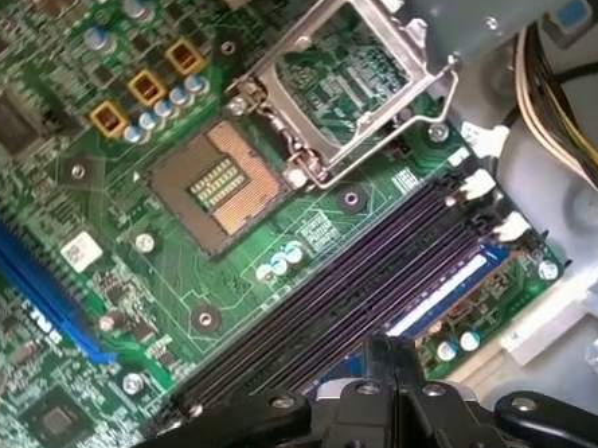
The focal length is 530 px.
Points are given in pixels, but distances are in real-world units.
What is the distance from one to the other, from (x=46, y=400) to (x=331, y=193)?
0.461ft

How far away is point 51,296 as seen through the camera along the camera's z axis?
8.18 inches

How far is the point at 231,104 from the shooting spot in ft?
0.678

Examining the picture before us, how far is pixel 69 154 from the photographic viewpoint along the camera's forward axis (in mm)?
213

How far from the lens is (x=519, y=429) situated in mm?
102

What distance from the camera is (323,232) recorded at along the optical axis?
21.2 centimetres

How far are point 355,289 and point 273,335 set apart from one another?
1.44 inches

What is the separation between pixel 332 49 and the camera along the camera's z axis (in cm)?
20.4

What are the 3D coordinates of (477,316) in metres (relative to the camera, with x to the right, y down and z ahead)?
(0.073, 0.038, 0.213)

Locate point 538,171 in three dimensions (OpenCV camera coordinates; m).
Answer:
(0.101, -0.022, 0.215)

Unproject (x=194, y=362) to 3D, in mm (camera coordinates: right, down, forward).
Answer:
(-42, 55, 219)

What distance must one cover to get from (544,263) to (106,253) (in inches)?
6.91

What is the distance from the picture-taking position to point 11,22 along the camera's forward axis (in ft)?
0.685

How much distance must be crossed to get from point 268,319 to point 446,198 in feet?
0.275

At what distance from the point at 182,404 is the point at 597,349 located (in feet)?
0.547

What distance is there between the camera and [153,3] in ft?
0.675

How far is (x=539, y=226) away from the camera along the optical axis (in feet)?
0.714
